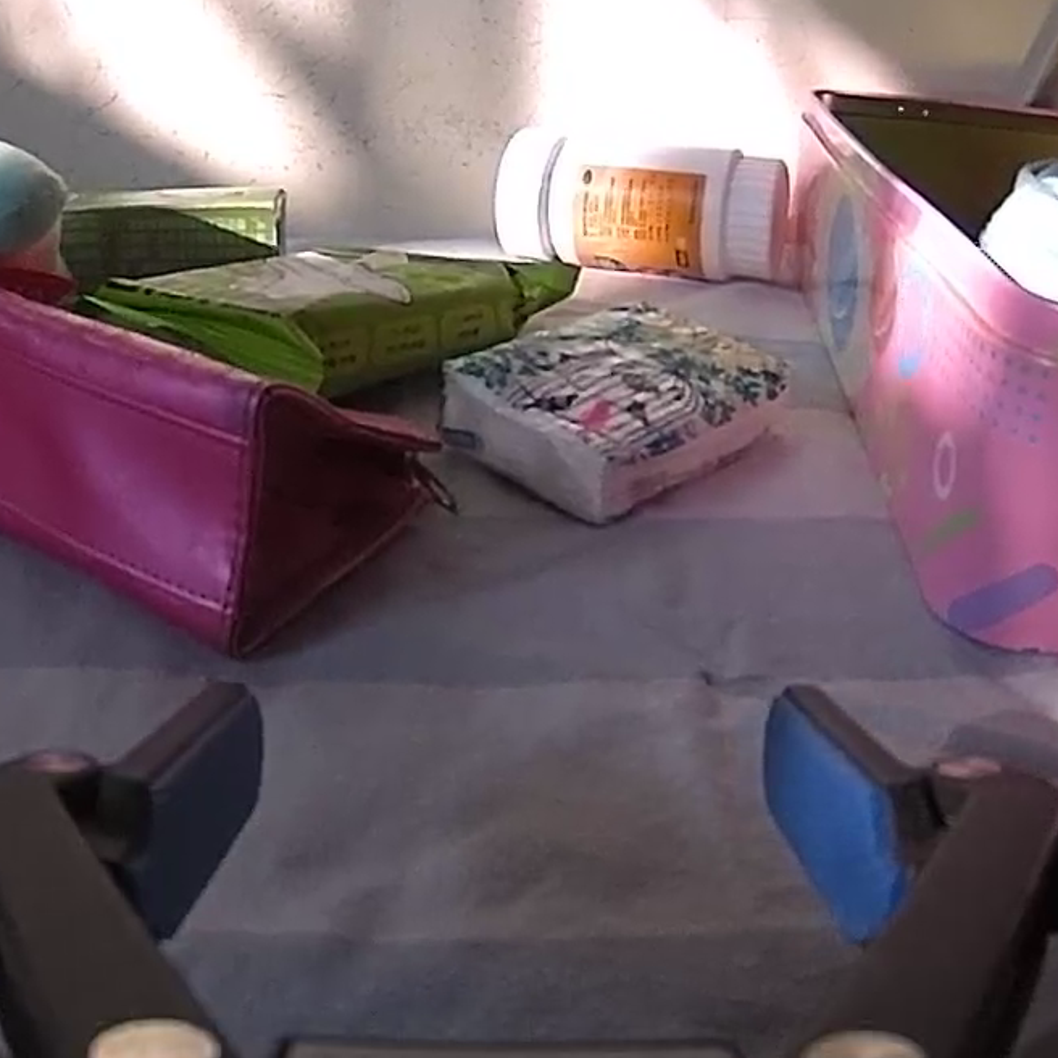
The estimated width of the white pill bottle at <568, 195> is 46mm.
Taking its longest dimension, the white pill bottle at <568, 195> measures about 109mm.
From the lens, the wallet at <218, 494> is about 213mm away.
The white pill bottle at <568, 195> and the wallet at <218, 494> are 257mm apart.
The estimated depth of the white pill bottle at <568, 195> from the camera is 438mm.
